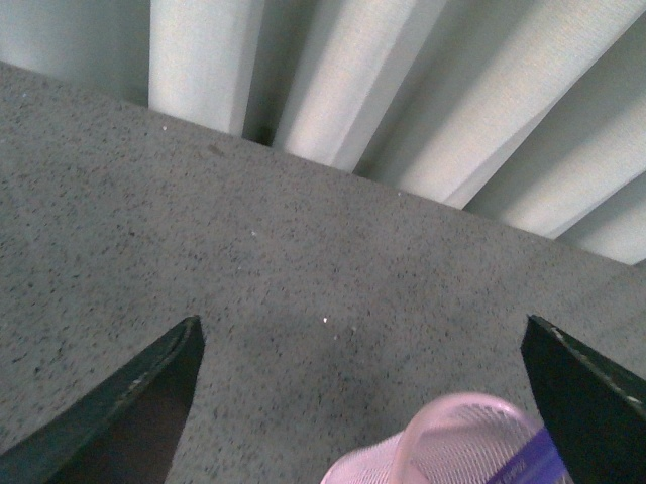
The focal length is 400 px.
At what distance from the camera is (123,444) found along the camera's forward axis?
0.067 meters

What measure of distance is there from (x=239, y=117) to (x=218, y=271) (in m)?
0.152

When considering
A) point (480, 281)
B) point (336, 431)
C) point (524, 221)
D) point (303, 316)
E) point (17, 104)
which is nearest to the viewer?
point (336, 431)

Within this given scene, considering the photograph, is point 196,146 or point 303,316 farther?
point 196,146

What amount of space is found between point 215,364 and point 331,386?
0.233 feet

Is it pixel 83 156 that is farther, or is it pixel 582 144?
pixel 582 144

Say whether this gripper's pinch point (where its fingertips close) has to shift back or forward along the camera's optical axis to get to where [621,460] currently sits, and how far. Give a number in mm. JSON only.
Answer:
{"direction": "back", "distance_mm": 30}

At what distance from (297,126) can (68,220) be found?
19.4 centimetres

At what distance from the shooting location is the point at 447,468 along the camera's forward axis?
0.181 meters

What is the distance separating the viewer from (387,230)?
357mm

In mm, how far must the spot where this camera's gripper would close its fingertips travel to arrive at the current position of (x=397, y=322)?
203

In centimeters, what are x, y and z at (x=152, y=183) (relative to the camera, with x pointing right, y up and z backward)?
(-12.4, 4.8, -29.4)

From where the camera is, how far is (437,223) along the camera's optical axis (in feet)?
1.284

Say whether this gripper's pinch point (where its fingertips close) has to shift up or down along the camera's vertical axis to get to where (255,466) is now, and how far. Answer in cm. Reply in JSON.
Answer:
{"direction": "down", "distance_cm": 9.0}

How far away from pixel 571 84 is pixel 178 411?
0.319 metres

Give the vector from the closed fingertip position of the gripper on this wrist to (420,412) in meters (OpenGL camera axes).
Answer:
(0.026, -0.038, -0.043)

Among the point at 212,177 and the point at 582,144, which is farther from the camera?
the point at 582,144

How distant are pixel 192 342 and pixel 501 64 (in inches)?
12.03

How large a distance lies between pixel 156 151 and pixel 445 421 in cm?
27.7

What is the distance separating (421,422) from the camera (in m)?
0.141

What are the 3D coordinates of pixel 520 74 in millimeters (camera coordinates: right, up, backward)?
(143, 127, -290)

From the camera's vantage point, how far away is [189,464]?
19.5 cm

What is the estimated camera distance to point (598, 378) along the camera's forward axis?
0.076 meters

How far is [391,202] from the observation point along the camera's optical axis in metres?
0.384

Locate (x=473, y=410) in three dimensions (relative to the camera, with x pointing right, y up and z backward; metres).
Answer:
(0.059, -0.063, -0.156)

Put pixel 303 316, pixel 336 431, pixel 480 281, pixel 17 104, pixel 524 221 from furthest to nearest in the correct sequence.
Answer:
pixel 524 221
pixel 480 281
pixel 17 104
pixel 303 316
pixel 336 431

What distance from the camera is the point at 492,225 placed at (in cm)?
42.7
